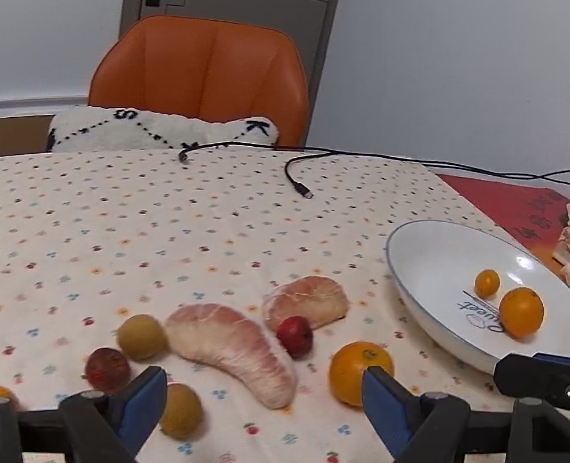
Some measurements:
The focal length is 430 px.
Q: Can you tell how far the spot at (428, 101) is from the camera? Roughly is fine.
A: 1317mm
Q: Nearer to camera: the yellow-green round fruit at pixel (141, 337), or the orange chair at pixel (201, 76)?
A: the yellow-green round fruit
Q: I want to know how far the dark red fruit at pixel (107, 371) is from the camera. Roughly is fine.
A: 203mm
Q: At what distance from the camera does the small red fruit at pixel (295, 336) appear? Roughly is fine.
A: 260mm
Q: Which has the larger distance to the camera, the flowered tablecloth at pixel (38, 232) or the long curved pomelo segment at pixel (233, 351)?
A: the flowered tablecloth
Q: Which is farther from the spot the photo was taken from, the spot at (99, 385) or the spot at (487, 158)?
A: the spot at (487, 158)
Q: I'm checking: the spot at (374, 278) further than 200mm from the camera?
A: yes
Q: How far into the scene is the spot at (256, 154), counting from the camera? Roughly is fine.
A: 587mm
